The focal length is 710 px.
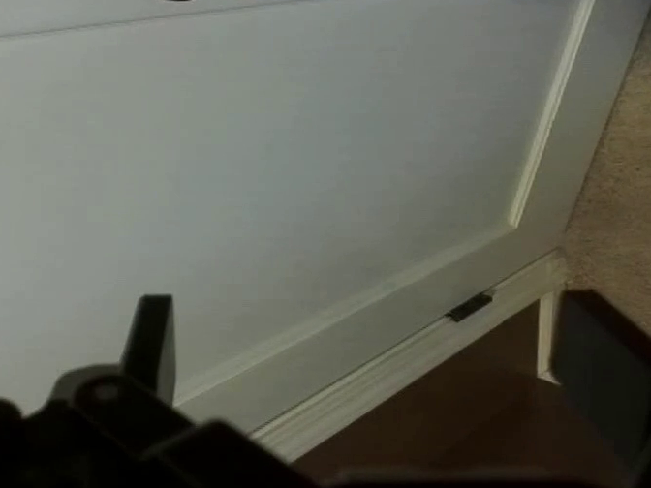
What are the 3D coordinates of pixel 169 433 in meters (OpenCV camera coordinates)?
(-0.023, 0.027, 0.101)

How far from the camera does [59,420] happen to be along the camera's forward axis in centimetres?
11.1

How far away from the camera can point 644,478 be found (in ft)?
0.31

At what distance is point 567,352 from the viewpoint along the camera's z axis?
164 millimetres

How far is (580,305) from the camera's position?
15.9cm

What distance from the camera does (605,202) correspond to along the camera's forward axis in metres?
1.34

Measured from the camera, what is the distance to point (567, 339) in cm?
16.4

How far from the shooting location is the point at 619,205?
52.04 inches

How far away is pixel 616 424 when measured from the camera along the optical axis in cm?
14.4

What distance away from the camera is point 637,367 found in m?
0.14

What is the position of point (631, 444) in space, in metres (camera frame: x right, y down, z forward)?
(0.055, 0.037, 0.140)
